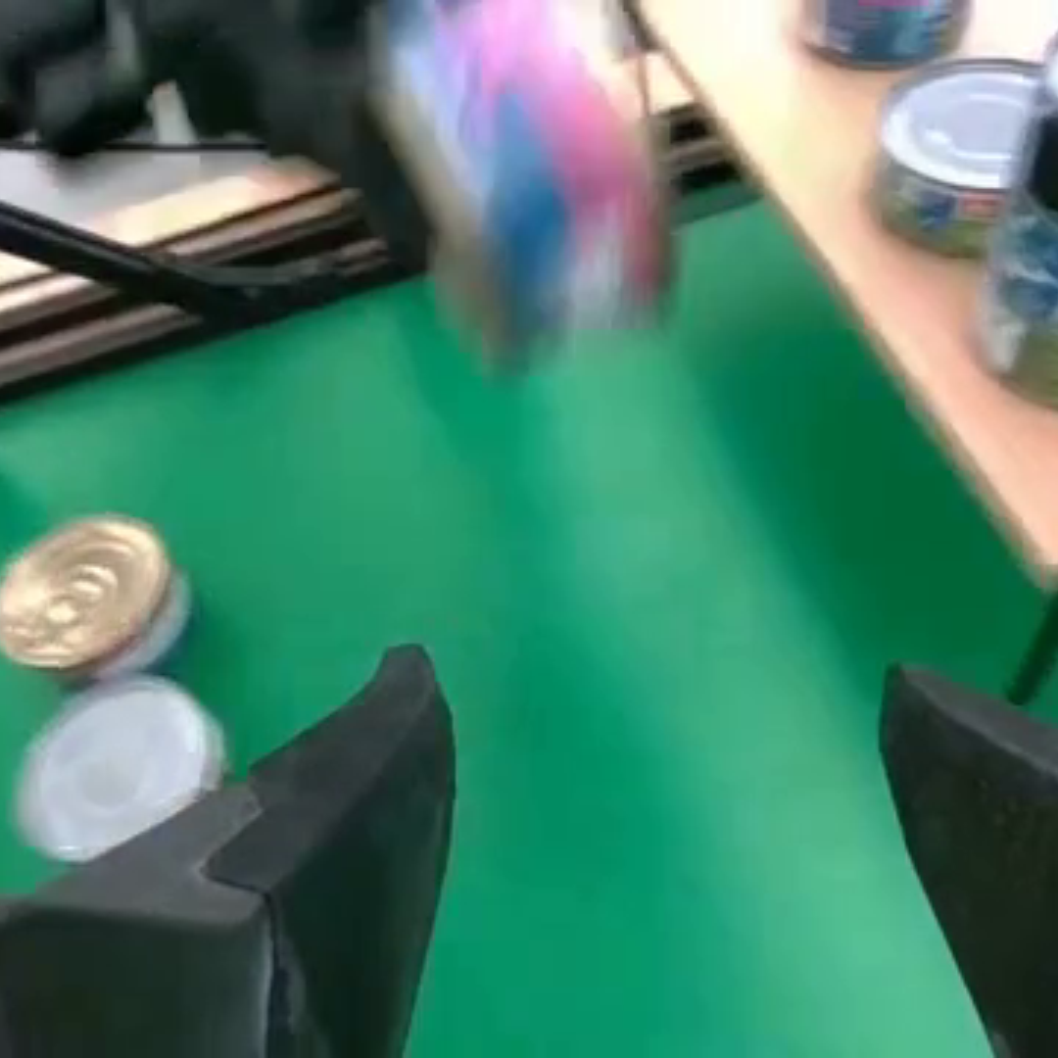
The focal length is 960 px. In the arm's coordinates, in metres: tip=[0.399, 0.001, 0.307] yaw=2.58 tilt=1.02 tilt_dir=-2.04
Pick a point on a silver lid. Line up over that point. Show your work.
Silver lid: pixel (121, 765)
Going straight down, the gripper lands: below the picture
Offset right in the picture ≈ -0.261 m
Offset up in the picture ≈ 0.124 m
Picture right, in the arm's axes = (cos(yaw), sin(yaw)) = (cos(2.58), sin(2.58)) = (-0.846, 0.533)
Picture up, in the arm's axes = (-sin(yaw), cos(yaw)) = (-0.533, -0.846)
Move = offset right × picture right + offset up × picture up = -0.261 × (-0.846, 0.533) + 0.124 × (-0.533, -0.846) = (0.155, -0.244) m
Target = tip + move = (0.399, 0.001) + (0.155, -0.244) = (0.554, -0.243) m
Distance to move = √(0.155² + (-0.244)²) = 0.289 m
Lined up before the move (within 0.02 m)? 0.289 ≥ 0.02, so no
